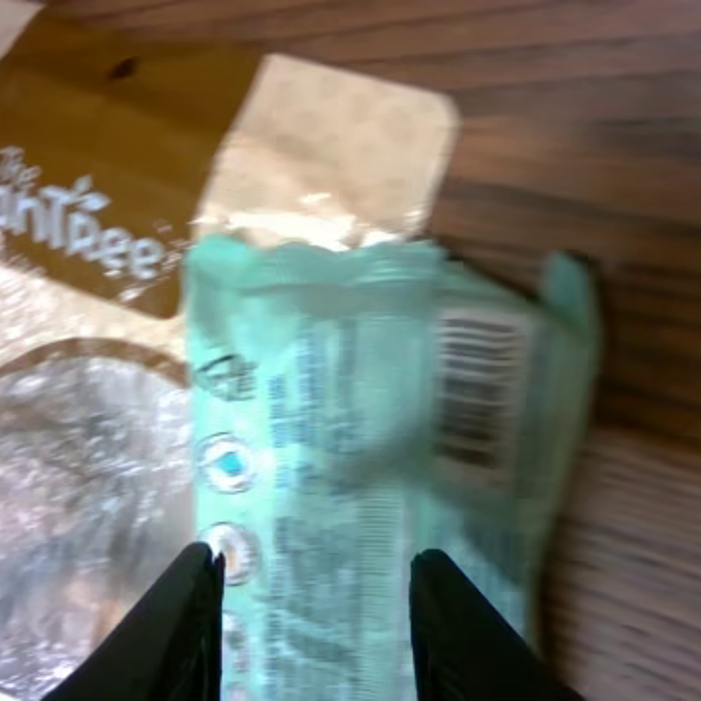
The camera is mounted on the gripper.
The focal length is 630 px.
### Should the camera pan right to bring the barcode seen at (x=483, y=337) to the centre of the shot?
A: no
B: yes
B

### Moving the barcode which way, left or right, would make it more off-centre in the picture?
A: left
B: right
B

